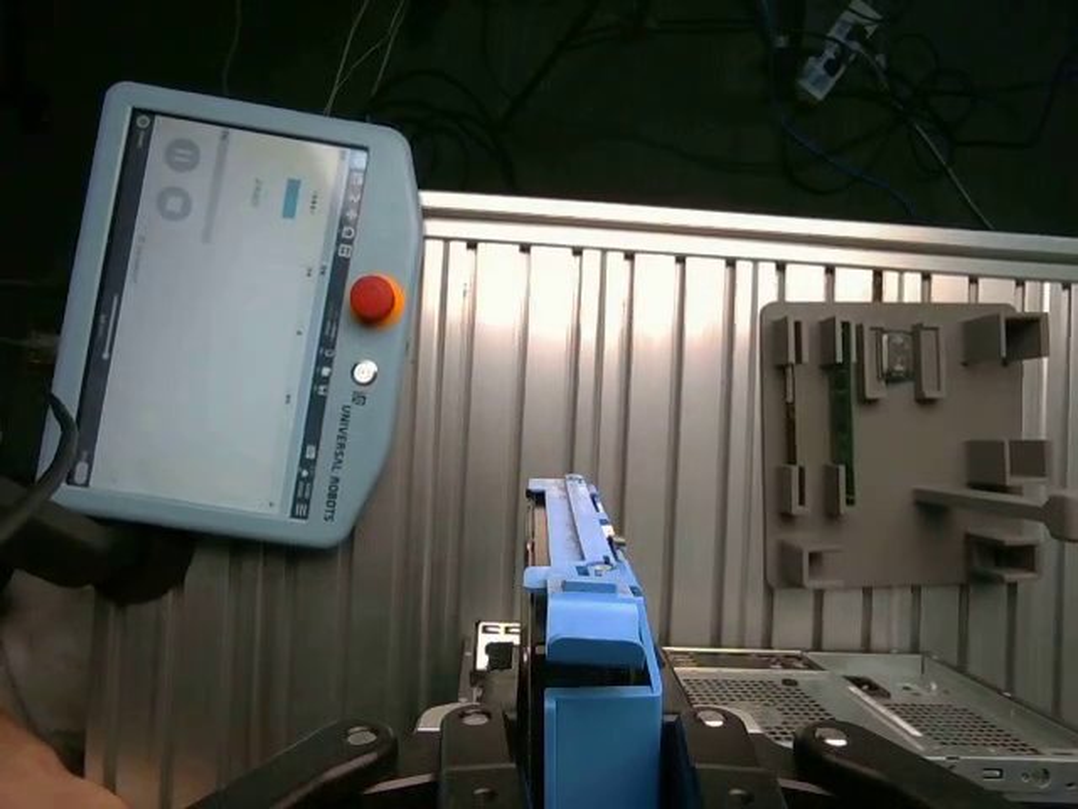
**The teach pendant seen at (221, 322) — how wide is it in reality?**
22.7 cm

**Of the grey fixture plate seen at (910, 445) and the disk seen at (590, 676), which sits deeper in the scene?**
the grey fixture plate

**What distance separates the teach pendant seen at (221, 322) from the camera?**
45.5 cm

